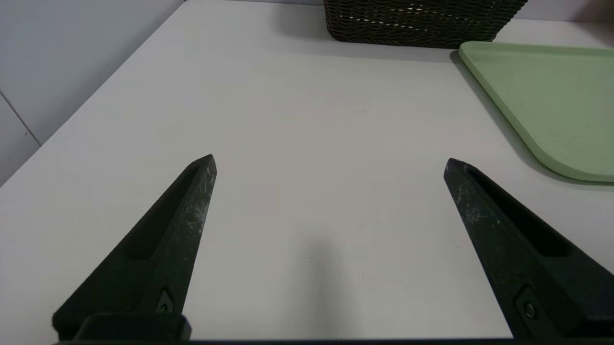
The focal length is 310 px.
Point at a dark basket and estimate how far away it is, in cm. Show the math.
Location: (420, 23)
Opposite edges: (326, 24), (505, 24)
Span in the image = 505 - 326 = 179 px
Physical span ≈ 23.5 cm
Depth = focal length × physical span / span in the image = 310 × 23.5 / 179 = 40.7 cm
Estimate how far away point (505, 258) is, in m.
0.085
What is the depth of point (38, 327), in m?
0.157
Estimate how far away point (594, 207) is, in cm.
23.3
